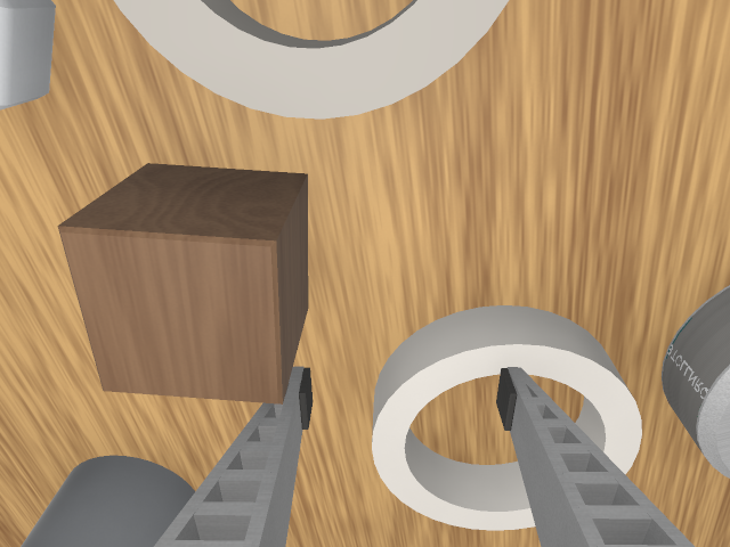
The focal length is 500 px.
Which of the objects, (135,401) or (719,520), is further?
(719,520)

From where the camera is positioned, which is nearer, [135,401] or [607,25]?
[607,25]

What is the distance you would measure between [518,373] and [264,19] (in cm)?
13.6

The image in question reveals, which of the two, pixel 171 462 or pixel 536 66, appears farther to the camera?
pixel 171 462

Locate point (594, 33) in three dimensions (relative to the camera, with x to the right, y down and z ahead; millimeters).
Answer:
(66, -69, 142)

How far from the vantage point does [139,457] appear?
24.1 centimetres

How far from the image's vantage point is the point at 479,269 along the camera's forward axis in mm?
181

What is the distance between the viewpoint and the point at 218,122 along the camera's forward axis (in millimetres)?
160

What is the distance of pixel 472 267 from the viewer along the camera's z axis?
18.1 cm

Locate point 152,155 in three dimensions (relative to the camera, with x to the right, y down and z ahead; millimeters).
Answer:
(-71, -39, 166)

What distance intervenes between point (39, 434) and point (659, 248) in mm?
279

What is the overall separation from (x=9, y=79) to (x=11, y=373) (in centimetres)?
14.0

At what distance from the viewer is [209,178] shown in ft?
0.513

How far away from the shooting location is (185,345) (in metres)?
0.137

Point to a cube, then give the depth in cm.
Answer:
(194, 280), 12.6 cm

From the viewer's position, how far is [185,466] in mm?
243

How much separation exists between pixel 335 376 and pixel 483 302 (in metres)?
0.069

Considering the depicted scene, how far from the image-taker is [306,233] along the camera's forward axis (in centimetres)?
17.1
